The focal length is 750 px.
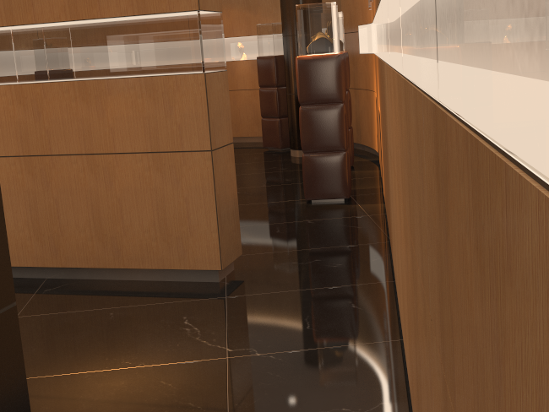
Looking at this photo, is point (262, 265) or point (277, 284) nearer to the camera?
point (277, 284)

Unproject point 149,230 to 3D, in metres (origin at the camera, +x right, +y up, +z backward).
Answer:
(-0.87, -0.17, -5.28)

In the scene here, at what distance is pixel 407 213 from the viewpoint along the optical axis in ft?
8.50

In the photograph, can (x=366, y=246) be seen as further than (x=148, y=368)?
Yes

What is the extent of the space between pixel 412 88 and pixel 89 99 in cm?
366

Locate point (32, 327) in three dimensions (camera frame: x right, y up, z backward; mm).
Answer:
(-1473, -737, -4655)

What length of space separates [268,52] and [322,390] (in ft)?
28.9

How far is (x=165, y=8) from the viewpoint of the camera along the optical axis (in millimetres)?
4891

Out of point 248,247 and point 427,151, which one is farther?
point 248,247

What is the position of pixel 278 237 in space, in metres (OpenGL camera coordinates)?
(0.03, -0.27, -6.39)

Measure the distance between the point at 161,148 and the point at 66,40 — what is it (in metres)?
1.00

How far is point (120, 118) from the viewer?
16.9 ft

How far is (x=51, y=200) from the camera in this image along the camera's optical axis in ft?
17.9

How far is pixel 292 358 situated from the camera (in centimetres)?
388

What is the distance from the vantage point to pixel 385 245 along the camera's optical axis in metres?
5.89

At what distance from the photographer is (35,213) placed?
218 inches

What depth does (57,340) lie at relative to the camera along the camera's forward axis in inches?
173

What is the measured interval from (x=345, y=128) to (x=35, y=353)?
4.16m

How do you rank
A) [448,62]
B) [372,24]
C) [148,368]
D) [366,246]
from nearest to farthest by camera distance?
[448,62], [148,368], [366,246], [372,24]

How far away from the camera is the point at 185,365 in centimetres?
389

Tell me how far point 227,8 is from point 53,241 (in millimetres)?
8285

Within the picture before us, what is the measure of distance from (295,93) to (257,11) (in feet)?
8.31

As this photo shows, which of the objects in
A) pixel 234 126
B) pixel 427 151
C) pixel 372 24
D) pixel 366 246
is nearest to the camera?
pixel 427 151
